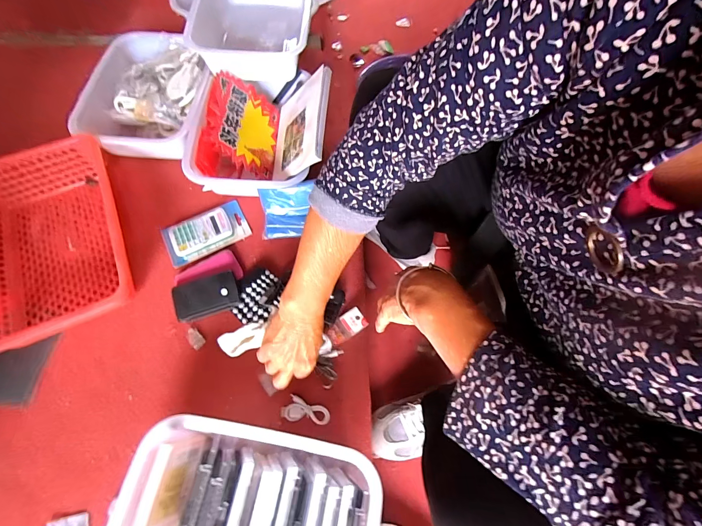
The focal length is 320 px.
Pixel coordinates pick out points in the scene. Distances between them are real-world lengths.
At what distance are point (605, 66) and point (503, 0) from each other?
0.069 metres

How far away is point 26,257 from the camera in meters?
0.532

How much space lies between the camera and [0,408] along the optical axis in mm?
455

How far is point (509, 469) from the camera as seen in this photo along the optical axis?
225 millimetres

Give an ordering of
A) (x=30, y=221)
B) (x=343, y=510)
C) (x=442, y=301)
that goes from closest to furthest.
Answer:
(x=442, y=301) < (x=343, y=510) < (x=30, y=221)

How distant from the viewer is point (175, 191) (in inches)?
24.12

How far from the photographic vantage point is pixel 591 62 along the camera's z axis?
0.160m

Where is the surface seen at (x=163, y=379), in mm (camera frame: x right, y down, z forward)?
(-282, 175, 479)

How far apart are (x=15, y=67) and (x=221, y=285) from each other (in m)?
0.753

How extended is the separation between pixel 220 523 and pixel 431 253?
0.548 meters

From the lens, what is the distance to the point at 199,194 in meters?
0.600

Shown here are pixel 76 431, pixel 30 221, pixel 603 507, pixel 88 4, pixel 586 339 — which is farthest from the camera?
pixel 88 4

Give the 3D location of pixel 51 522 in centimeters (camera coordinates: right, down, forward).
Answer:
(-38.4, 33.3, 40.7)

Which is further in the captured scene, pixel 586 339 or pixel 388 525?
pixel 388 525

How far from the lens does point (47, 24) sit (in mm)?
1178

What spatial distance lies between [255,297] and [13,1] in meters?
1.485

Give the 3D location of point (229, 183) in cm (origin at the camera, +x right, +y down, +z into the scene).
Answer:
(-20.5, -13.4, 53.8)

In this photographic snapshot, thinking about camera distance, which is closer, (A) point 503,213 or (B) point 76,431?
(A) point 503,213

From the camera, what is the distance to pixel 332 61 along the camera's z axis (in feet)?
2.600

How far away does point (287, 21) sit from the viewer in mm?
729

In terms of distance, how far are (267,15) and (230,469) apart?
87.0 cm

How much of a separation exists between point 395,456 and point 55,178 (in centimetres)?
78.8

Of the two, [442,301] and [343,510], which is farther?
[343,510]
